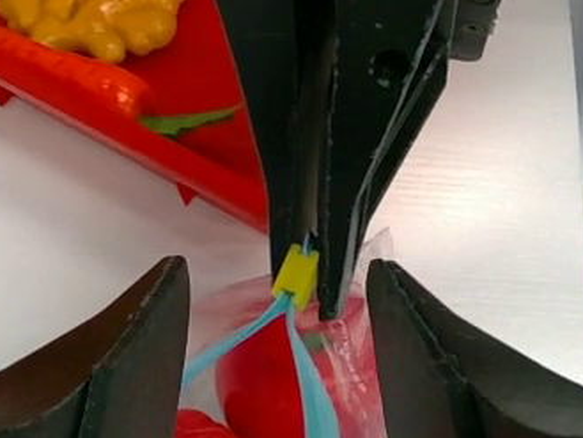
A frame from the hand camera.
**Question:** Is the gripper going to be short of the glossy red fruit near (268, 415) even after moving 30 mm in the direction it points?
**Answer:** no

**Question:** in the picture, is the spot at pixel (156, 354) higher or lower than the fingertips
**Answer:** lower

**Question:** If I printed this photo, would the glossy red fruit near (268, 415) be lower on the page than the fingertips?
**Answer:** yes

